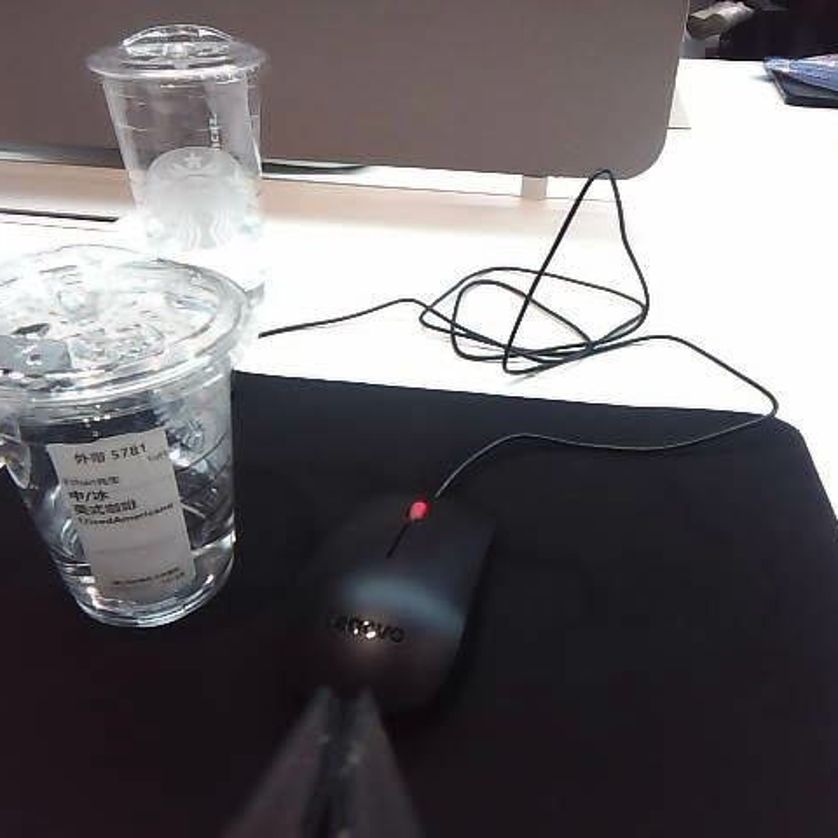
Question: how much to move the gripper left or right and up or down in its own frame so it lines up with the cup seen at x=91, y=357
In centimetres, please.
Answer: left 8.8 centimetres and down 2.2 centimetres

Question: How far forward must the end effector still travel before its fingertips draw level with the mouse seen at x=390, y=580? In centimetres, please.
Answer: 13.1 centimetres

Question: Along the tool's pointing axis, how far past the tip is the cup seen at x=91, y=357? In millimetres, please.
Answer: 137 millimetres

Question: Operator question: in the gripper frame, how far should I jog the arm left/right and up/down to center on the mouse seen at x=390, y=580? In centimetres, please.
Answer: left 0.4 centimetres and down 9.9 centimetres

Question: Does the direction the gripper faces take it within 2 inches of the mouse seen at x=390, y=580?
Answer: no

